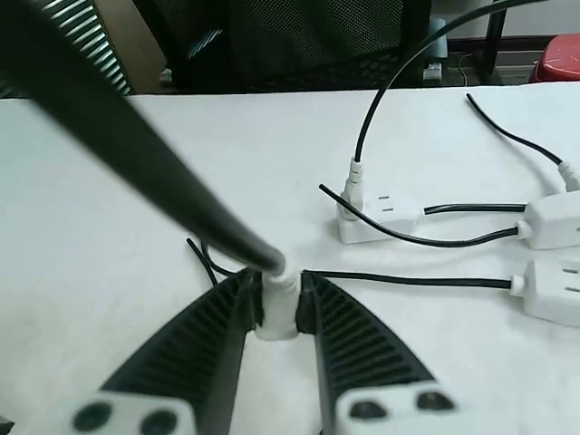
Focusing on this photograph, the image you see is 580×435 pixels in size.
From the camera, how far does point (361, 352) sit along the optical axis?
0.093 m

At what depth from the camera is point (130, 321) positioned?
250mm

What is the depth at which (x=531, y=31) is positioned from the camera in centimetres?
183.6

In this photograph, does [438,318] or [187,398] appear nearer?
[187,398]

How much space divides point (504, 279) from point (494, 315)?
0.028m

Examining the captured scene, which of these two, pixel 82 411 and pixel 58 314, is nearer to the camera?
pixel 82 411

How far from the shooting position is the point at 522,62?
1904 mm

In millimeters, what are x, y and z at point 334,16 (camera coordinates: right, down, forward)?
(60, -316, 646)

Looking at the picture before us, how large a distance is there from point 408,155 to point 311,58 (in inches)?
16.86

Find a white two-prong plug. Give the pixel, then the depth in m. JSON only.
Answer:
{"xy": [276, 304], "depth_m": 0.123}

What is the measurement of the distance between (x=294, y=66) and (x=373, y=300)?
57.0 centimetres

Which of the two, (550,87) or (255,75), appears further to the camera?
(255,75)

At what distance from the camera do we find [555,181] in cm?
30.3

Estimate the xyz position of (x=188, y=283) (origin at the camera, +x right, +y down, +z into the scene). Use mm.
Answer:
(-71, 43, 267)

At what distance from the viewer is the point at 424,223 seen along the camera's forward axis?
0.938 ft

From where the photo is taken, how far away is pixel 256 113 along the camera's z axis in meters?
0.417

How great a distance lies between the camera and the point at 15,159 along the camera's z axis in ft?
1.301

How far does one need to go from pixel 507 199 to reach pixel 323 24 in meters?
0.482
